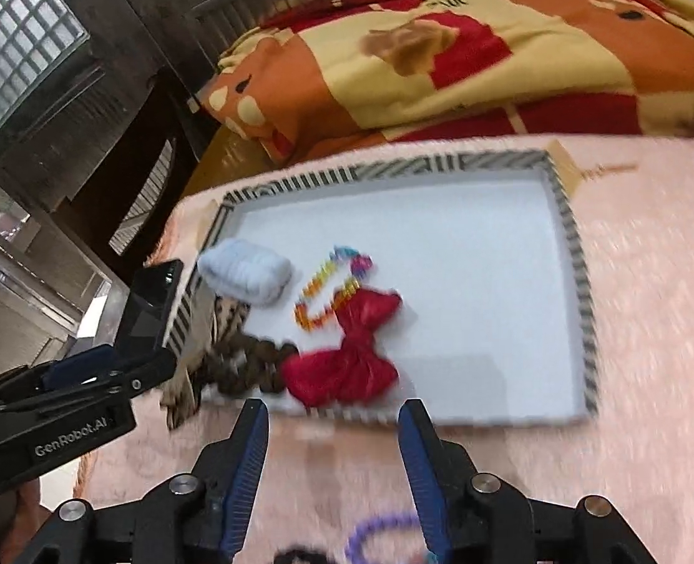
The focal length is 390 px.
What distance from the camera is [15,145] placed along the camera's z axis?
709 millimetres

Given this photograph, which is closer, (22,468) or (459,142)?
(22,468)

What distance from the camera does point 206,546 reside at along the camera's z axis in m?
0.058

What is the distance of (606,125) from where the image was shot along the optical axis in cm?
29.5

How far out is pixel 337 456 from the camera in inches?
9.60

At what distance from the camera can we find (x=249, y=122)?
0.380 metres

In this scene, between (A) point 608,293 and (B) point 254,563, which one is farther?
(A) point 608,293

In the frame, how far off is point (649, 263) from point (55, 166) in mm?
1226

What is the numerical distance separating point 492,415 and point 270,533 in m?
0.173

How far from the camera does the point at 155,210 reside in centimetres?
58.5

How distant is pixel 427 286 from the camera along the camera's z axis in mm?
295

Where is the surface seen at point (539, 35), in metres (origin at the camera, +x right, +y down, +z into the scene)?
(0.185, -0.238, 0.278)

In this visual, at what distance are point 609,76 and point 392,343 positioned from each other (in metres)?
0.312

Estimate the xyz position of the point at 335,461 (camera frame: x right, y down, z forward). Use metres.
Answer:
(-0.007, 0.122, 0.242)

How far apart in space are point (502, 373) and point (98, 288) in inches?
91.78

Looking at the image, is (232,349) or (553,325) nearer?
(553,325)

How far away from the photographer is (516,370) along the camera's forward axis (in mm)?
236

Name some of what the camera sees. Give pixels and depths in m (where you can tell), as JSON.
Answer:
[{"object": "red bow", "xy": [346, 354], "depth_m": 0.264}, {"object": "rainbow bead bracelet", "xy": [330, 285]}, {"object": "white fluffy scrunchie", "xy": [249, 270], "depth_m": 0.324}, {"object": "striped-rim box", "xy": [583, 301], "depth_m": 0.220}, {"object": "brown bead bracelet", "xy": [249, 360]}]
